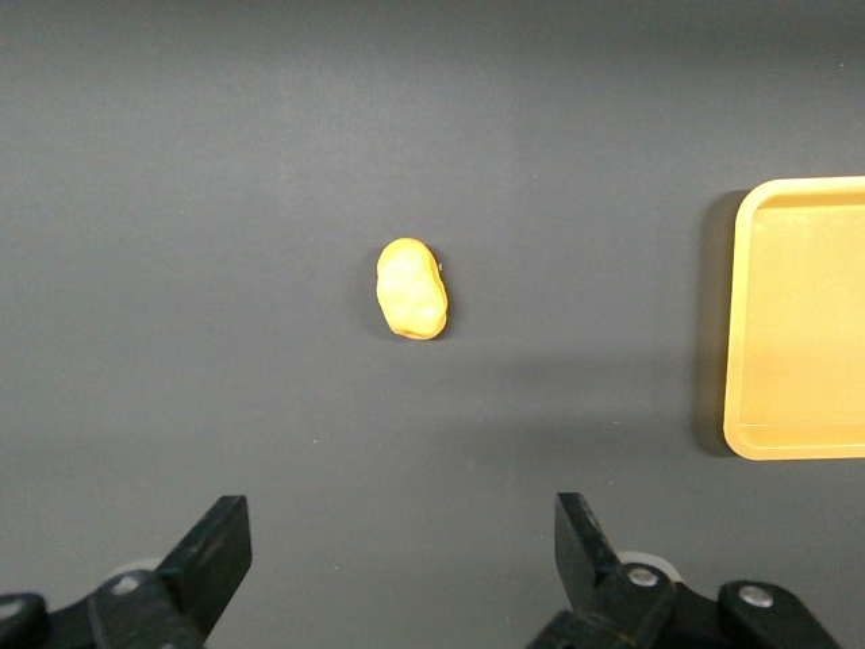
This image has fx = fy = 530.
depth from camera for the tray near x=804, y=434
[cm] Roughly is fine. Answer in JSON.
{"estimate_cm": 52}
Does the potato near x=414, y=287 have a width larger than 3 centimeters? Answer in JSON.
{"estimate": true}
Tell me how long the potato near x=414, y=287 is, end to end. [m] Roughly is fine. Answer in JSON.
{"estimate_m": 0.09}
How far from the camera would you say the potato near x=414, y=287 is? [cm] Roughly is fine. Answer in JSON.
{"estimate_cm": 47}
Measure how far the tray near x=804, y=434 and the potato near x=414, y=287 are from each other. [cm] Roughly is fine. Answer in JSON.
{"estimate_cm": 42}
